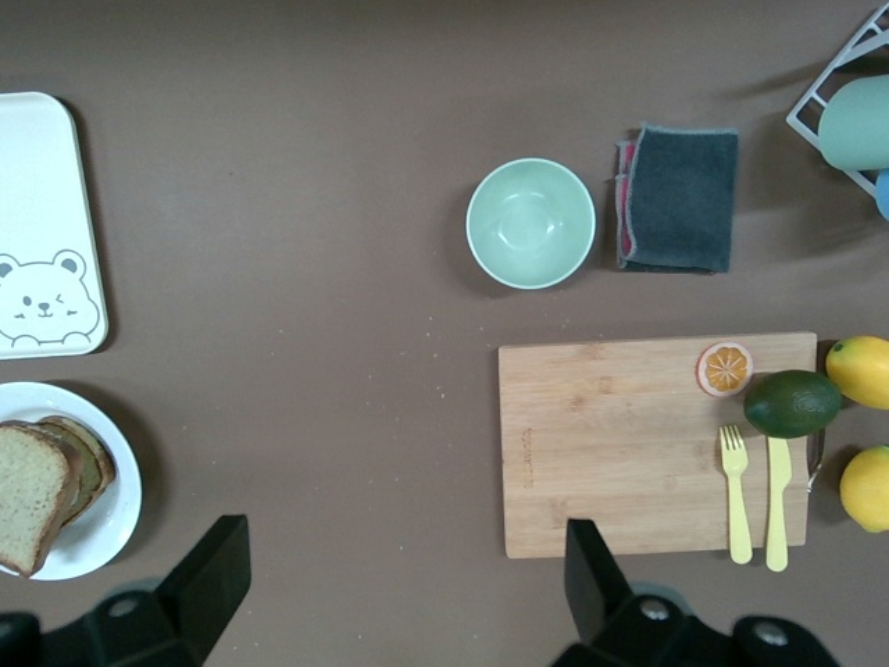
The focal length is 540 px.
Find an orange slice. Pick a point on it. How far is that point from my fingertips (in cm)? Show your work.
Where the fingertips would meet: at (412, 531), depth ~ 16.4 cm
Orange slice: at (727, 361), depth ~ 55.3 cm
Ahead = object depth - fingertip depth = 55.3 - 16.4 = 38.9 cm
Right of the fingertips ~ 30.0 cm
Down from the fingertips ~ -3.3 cm
Total distance = sqrt(ahead**2 + right**2 + down**2) = sqrt(38.9**2 + 30.0**2 + (-3.3)**2) = 49.2 cm
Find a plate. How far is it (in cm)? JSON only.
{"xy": [88, 542], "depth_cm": 59.5}
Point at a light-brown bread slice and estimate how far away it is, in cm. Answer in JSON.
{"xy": [42, 466], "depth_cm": 53.8}
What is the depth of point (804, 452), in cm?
57.0
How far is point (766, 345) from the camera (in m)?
0.55
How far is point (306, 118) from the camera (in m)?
0.54
